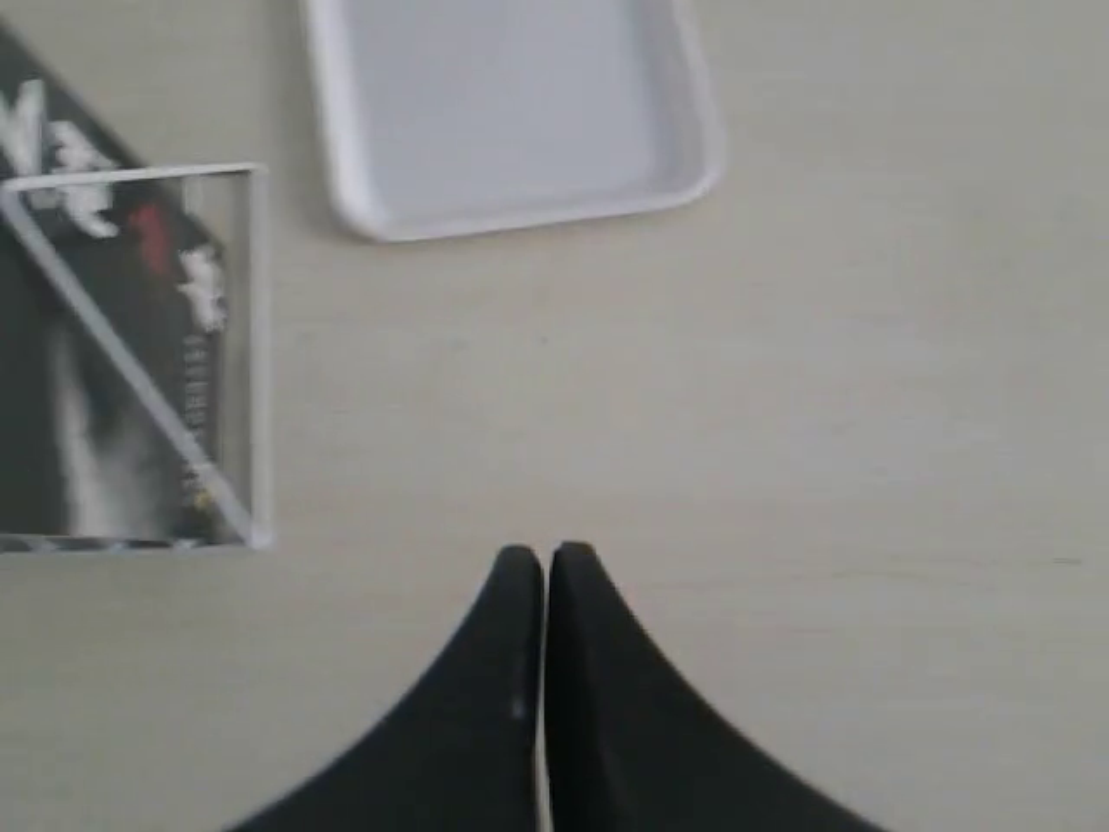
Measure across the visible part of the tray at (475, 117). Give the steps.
True size ≈ 21.0 cm
Edge pixels: (321, 120), (718, 120)
Size in pixels = 718 - 321 = 397 px
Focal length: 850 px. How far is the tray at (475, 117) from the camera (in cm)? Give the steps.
Distance from the camera = focal length × true size / size in pixels = 850 × 21.0 / 397 = 45.0 cm
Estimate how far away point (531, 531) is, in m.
0.40
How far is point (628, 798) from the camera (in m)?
0.06
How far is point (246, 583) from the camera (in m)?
0.40
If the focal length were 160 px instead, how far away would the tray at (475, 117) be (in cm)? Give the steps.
Distance from the camera = focal length × true size / size in pixels = 160 × 21.0 / 397 = 8.5 cm
